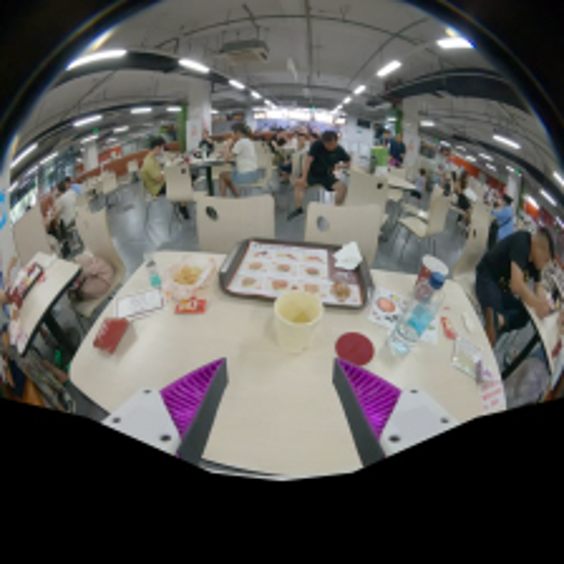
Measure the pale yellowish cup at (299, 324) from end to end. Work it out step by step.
True size ≈ 12.2 cm
Edges: (299, 290), (299, 351)
Size in pixels = 351 - 290 = 61 px
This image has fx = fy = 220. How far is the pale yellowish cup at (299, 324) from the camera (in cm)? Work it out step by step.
Depth = focal length · true size / size in pixels = 220 · 12.2 / 61 = 44.0 cm
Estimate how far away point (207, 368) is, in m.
0.122
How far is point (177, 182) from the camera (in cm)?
195.5
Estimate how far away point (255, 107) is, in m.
5.644
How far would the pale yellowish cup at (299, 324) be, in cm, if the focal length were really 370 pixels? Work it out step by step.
Depth = focal length · true size / size in pixels = 370 · 12.2 / 61 = 74.0 cm
